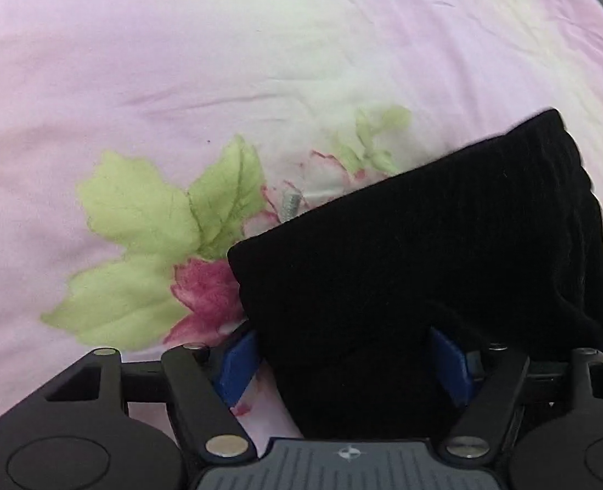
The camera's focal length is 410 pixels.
Q: distance between the pink floral duvet located at column 237, row 28 and the spot at pixel column 361, row 13? Give it in millimeters.
=> 102
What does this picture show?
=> It shows a gripper positioned at a folded black fabric item on a pastel, floral-patterned cloth.
The pink floral duvet located at column 237, row 28 — depth? Give it in millimeters.
=> 176
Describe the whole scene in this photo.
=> A folded piece of black fabric lies on a pale pink and lilac cloth printed with green leaves and pink flowers. The dark jaws of a gripper, with blue parts at their inner sides, reach in from the bottom edge around the black fabric.
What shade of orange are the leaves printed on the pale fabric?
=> The printed leaves are not orange; they are light green.
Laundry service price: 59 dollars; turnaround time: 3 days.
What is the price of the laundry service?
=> The laundry service costs 59 dollars.
